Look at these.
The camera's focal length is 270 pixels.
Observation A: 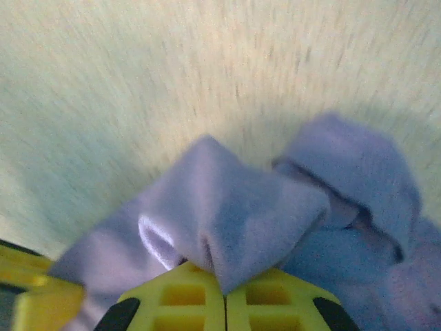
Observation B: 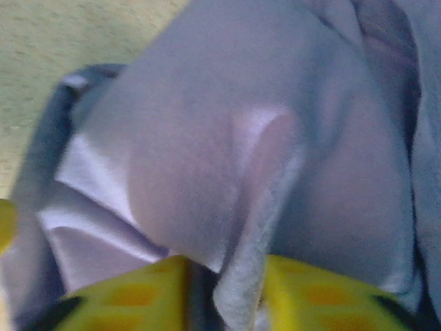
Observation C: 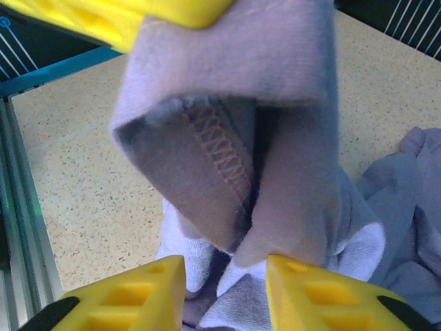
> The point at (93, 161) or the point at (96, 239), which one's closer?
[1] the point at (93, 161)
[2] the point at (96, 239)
2
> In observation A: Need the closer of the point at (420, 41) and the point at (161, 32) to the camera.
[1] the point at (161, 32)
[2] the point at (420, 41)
2
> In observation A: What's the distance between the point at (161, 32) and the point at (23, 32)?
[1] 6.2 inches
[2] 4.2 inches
1
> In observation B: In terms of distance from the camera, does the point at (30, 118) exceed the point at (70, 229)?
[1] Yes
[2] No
1
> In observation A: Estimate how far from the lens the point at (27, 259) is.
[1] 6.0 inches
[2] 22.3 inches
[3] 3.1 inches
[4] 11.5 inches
1
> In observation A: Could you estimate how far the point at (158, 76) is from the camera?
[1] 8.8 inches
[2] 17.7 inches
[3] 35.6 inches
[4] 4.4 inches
1
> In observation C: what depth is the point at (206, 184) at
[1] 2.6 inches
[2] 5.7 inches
1
